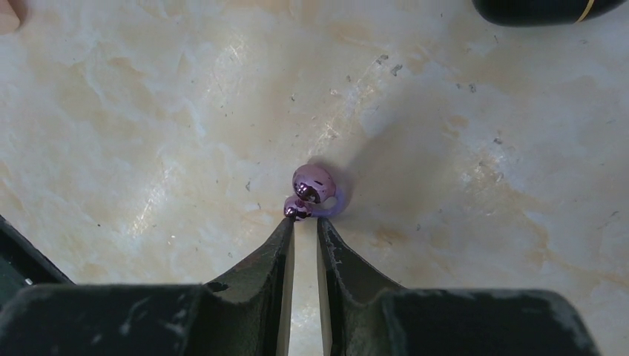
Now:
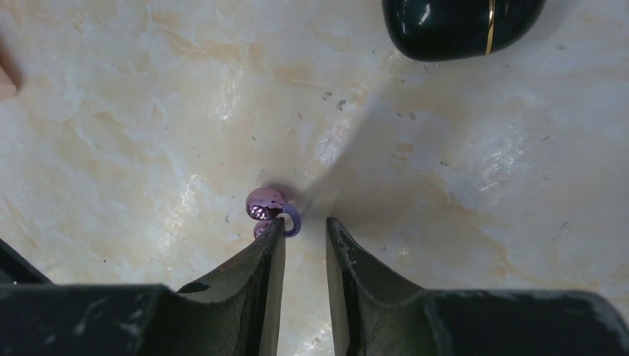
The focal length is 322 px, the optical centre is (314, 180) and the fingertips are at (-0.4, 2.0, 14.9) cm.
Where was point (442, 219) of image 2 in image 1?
[485, 201]
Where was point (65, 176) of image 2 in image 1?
[65, 127]
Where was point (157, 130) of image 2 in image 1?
[182, 82]
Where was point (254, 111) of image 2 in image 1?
[297, 70]
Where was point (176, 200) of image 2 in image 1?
[193, 162]
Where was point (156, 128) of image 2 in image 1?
[181, 81]
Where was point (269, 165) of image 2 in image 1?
[306, 130]
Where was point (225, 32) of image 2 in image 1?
out of view
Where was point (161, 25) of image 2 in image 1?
out of view
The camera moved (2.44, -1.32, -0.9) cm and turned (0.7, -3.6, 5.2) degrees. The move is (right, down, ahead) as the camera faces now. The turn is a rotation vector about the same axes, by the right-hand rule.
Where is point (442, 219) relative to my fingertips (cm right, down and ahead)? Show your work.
Same point in image 1: (485, 201)
Lens distortion: small
With the camera's turn undone = (485, 201) rotated by (-0.7, 3.6, -5.2) degrees = (513, 189)
Shift in x = 513 - 442 = 71 px
Pixels from centre = 513 - 314 = 199 px
Depth = (focal length × move right - pixels from centre × move ahead) / shift = (322 × 2.44 - 199 × (-0.9)) / 71 = (785.68 - (-179.1)) / 71 = 964.78 / 71 = 13.6 cm
Right of the camera = (x - centre x) × depth / focal length = (442 - 314) × 13.6 / 322 = 5.4 cm
Down from the camera = (y - centre y) × depth / focal length = (219 - 180) × 13.6 / 322 = 1.6 cm
Offset = (right, down, depth) - fingertips = (5.4, 1.6, 13.6) - (-0.4, 2.0, 14.9) = (5.8, -0.4, -1.3) cm
Between the fingers? no
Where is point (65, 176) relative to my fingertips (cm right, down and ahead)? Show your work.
Same point in image 1: (65, 127)
Lens distortion: small
With the camera's turn undone = (65, 127) rotated by (-0.7, 3.6, -5.2) degrees = (93, 154)
Shift in x = 93 - 65 = 28 px
Pixels from centre = 93 - 314 = -221 px
Depth = (focal length × move right - pixels from centre × move ahead) / shift = (322 × 2.44 - (-221) × (-0.9)) / 28 = (785.68 - 198.9) / 28 = 586.78 / 28 = 21.0 cm
Right of the camera ≈ -16.5 cm
Down from the camera ≈ -0.3 cm
Offset = (right, down, depth) - fingertips = (-16.5, -0.3, 21.0) - (-0.4, 2.0, 14.9) = (-16.1, -2.3, 6.1) cm
Between the fingers? no
